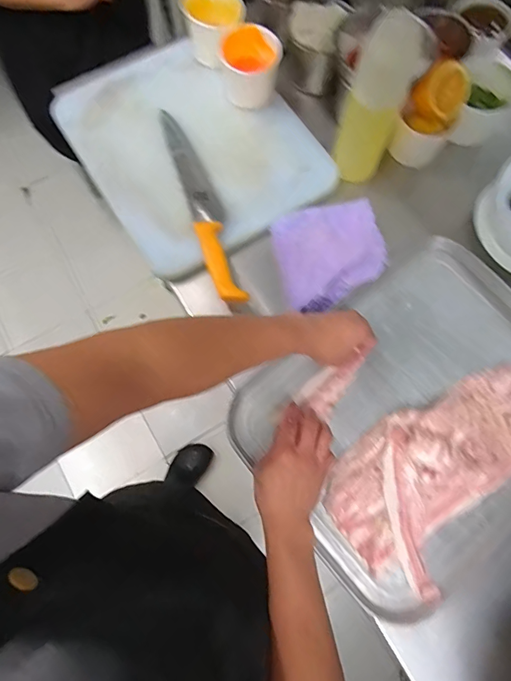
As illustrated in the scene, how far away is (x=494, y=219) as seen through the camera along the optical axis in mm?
635

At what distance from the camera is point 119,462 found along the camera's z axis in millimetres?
1358

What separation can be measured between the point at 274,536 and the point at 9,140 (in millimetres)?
1801

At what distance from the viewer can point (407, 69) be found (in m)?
0.52

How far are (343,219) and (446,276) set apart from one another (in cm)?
17.9

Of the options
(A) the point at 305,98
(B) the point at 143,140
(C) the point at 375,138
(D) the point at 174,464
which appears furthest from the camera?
(D) the point at 174,464

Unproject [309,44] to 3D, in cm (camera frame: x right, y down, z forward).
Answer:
(8.5, -46.8, 66.7)

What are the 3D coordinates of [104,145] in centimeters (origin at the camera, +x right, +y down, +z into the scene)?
(-24.5, -31.6, 68.6)

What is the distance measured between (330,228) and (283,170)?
121mm

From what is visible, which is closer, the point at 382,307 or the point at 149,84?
the point at 382,307

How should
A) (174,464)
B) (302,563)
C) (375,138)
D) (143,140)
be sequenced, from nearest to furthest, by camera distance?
(302,563) < (375,138) < (143,140) < (174,464)

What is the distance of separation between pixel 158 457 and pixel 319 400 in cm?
94.1

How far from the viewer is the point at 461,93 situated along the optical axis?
2.002 feet

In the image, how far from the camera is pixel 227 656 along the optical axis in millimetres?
309

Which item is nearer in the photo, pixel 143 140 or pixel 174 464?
pixel 143 140

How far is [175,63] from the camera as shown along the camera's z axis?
29.01 inches

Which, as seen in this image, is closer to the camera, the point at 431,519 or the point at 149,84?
the point at 431,519

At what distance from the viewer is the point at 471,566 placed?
1.709ft

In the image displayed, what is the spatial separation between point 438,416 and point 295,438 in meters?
0.20

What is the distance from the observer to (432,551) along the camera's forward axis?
21.27 inches

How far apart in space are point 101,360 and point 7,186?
1706 millimetres

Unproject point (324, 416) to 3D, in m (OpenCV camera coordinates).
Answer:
(0.095, 0.104, 0.578)

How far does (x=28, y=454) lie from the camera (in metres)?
0.25
